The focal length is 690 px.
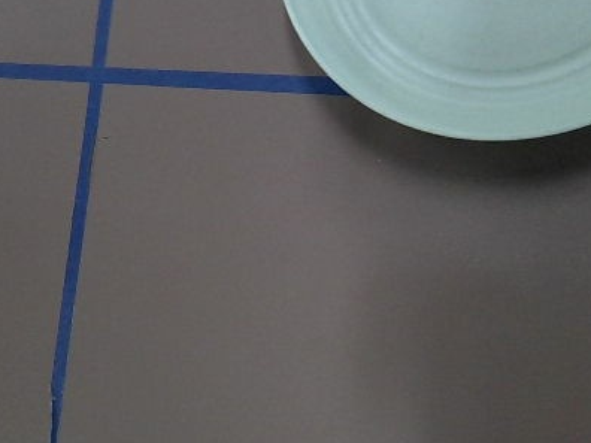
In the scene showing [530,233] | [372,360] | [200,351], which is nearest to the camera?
[530,233]

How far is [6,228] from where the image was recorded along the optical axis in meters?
0.449

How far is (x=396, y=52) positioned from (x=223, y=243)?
0.144 meters

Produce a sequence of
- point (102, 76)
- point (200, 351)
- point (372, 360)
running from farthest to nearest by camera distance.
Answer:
point (102, 76)
point (200, 351)
point (372, 360)

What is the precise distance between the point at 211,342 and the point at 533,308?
178 millimetres

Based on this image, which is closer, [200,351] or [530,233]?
[530,233]

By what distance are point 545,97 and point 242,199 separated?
17.0cm

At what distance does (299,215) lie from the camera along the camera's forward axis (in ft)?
1.264

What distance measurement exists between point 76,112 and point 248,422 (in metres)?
0.221

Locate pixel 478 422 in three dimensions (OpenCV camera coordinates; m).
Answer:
(0.092, 0.102, 0.350)

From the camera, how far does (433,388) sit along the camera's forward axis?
35.8 centimetres

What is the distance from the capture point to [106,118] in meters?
0.429

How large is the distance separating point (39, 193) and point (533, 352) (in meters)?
0.311

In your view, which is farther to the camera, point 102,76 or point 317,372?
point 102,76

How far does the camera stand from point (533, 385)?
0.343 metres

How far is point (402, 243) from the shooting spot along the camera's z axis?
1.202 feet

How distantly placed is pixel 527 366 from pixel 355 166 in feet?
0.441

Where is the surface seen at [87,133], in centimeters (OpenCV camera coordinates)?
(-13.2, -5.6, 43.3)

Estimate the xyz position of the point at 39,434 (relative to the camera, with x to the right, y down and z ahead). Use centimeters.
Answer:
(-16.3, 13.6, 43.4)

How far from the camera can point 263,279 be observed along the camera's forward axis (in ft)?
1.282

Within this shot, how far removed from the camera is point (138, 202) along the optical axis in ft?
1.374

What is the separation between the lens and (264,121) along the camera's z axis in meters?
0.395
